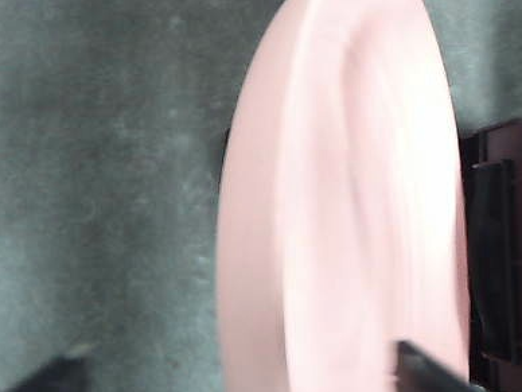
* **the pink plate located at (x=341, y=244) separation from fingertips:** 0.11m
